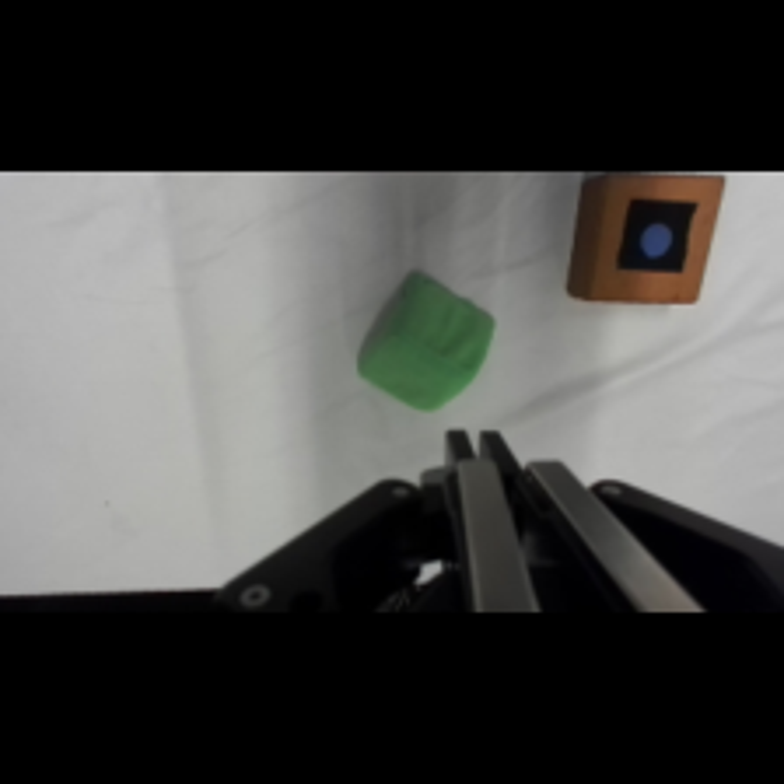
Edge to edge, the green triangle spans 8.9 cm.
